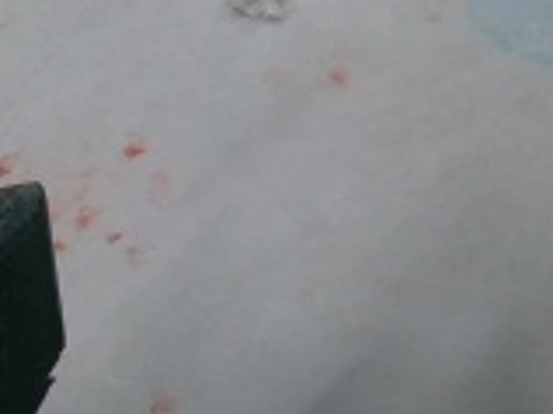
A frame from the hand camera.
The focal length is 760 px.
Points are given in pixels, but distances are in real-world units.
<question>Let me check the distance from the spot at (151, 276) to the spot at (248, 259). Answer in a sentence.</question>
<answer>In the real scene, the spot at (151, 276) and the spot at (248, 259) are separated by 0.8 inches, point to point.</answer>
<question>Let me check the distance from the spot at (22, 172) to the spot at (474, 189). Answer in a sentence.</question>
<answer>In the real scene, the spot at (22, 172) and the spot at (474, 189) are separated by 3.9 inches, point to point.</answer>
<question>Let me check the distance from the spot at (283, 224) to the spot at (506, 238). Answer in a sentence.</question>
<answer>In the real scene, the spot at (283, 224) and the spot at (506, 238) are separated by 1.6 inches, point to point.</answer>
<question>Distance of the spot at (22, 172) from the lens? Answer in a sentence.</question>
<answer>The camera's distance to the spot at (22, 172) comes out to 6.7 inches.</answer>
<question>Could you estimate how far the spot at (248, 259) is from the camera? Answer in a sentence.</question>
<answer>The z-distance from the camera to the spot at (248, 259) is 5.6 inches.</answer>
<question>How far does the camera sit from the spot at (488, 401)? Answer in a sentence.</question>
<answer>In this image, the depth of the spot at (488, 401) is roughly 4.5 inches.</answer>
